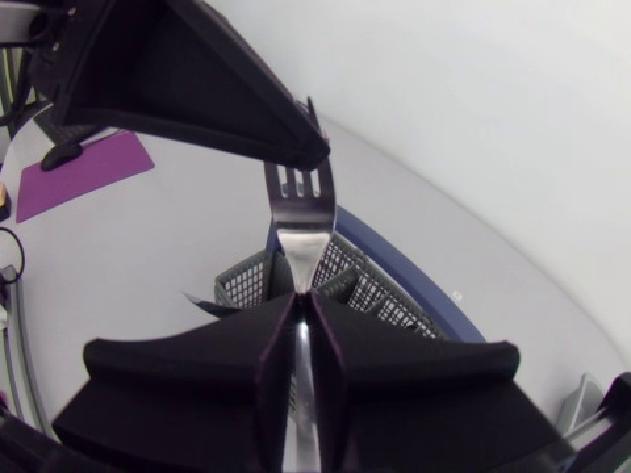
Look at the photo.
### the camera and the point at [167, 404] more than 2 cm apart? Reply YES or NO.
YES

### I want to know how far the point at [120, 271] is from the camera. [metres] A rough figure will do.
0.38 m

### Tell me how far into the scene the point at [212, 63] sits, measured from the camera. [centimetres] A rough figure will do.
7 cm

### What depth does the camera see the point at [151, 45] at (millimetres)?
62 mm

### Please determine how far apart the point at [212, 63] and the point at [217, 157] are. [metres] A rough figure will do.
0.61 m

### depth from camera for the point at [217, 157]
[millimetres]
637 mm

